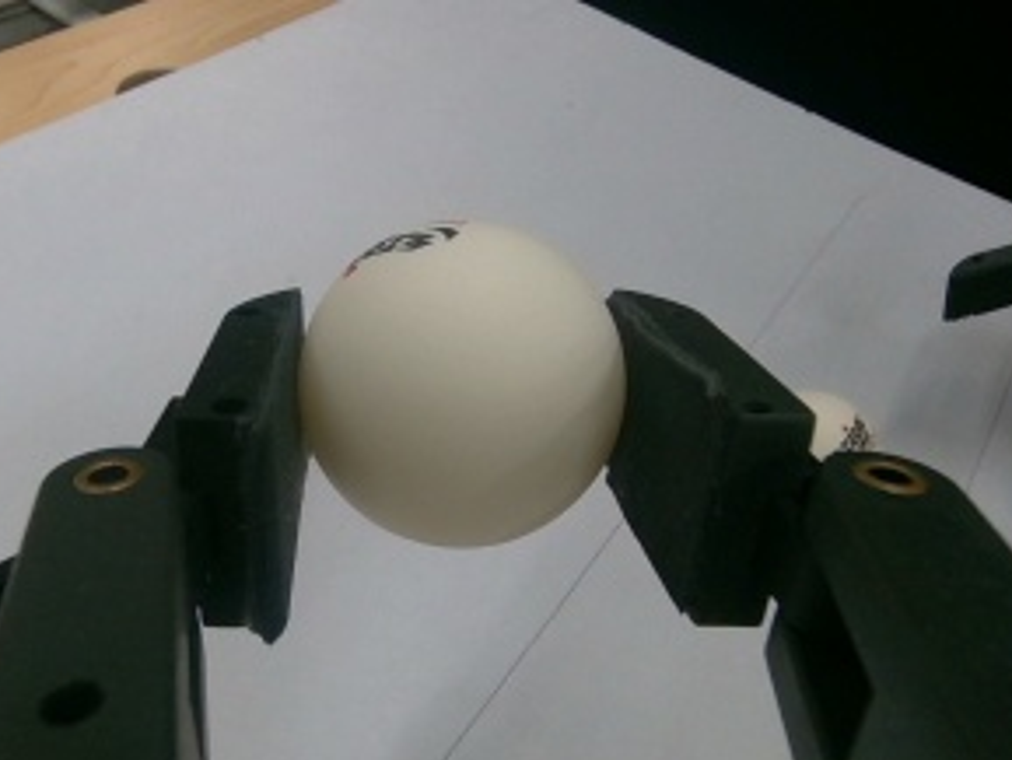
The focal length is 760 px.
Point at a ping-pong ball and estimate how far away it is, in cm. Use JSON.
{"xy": [460, 376], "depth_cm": 9.4}
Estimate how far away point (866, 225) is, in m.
0.379
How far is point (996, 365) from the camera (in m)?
0.326
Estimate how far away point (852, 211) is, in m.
0.386
